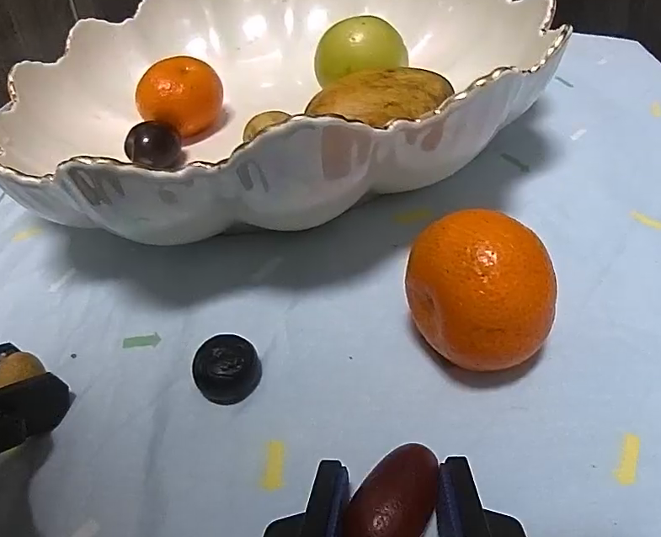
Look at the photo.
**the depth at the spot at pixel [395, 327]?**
Around 16.2 centimetres.

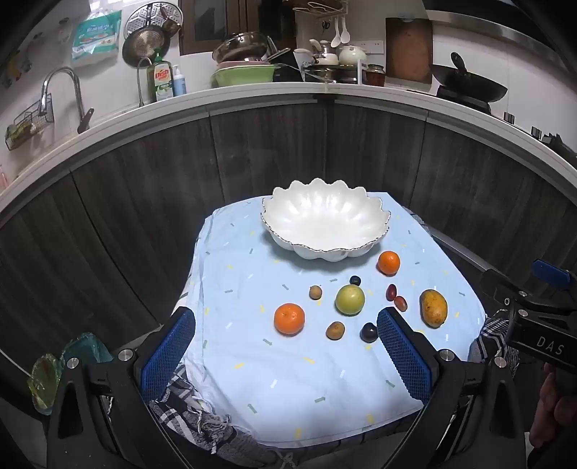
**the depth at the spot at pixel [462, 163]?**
Around 41.3 centimetres.

